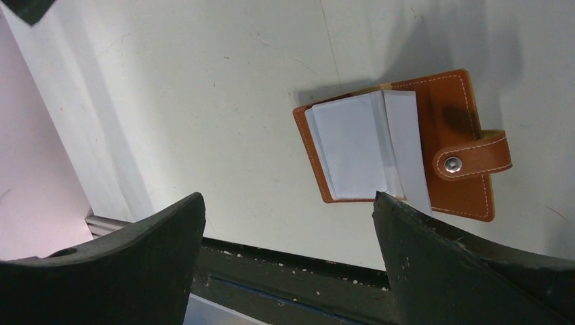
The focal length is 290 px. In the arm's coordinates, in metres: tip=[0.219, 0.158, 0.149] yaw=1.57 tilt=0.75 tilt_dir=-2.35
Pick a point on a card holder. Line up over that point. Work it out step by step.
Card holder: pixel (466, 155)
Spot straight below the gripper: (372, 137)
Gap right in the picture ≈ 0.071 m
Gap up in the picture ≈ 0.013 m, ignoring height (the point only appears below the landing spot because of the viewpoint)
Picture right, in the arm's axes = (cos(yaw), sin(yaw)) = (cos(1.57), sin(1.57)) = (0.001, 1.000)
Picture up, in the arm's axes = (-sin(yaw), cos(yaw)) = (-1.000, 0.001)
Move = gap right * picture right + gap up * picture up = 0.071 * (0.001, 1.000) + 0.013 * (-1.000, 0.001) = (-0.013, 0.071) m
New position = tip + move = (0.219, 0.158) + (-0.013, 0.071) = (0.206, 0.229) m
Length of the move = sqrt((-0.013)^2 + 0.071^2) = 0.072 m
Lined up already (within 0.02 m)? 0.072 >= 0.02, so no
